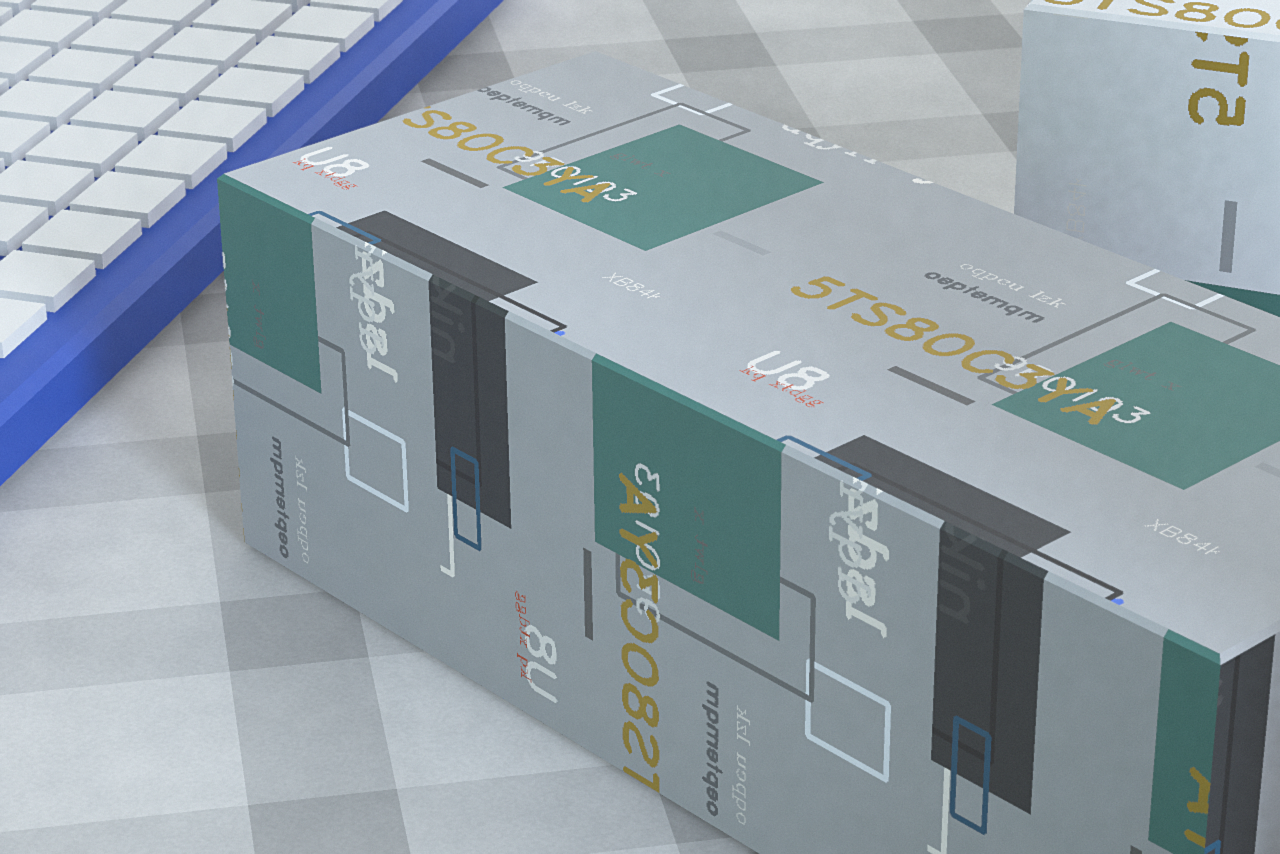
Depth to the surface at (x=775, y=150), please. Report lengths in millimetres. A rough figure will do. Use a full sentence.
From the lens, the surface at (x=775, y=150) is about 497 mm away.
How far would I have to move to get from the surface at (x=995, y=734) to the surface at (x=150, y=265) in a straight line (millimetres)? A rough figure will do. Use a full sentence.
The surface at (x=995, y=734) and the surface at (x=150, y=265) are 238 mm apart.
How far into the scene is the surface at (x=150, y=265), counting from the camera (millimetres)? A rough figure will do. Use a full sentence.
The depth of the surface at (x=150, y=265) is 584 mm.
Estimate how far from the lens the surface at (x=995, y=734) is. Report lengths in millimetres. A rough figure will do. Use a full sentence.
The estimated depth of the surface at (x=995, y=734) from the camera is 397 mm.
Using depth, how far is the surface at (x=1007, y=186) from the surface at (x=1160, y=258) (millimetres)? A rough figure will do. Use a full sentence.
The distance of the surface at (x=1007, y=186) from the surface at (x=1160, y=258) is about 145 mm.
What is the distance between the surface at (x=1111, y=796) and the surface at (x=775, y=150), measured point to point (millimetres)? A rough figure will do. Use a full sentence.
As the crow flies, the surface at (x=1111, y=796) to the surface at (x=775, y=150) is 146 mm.
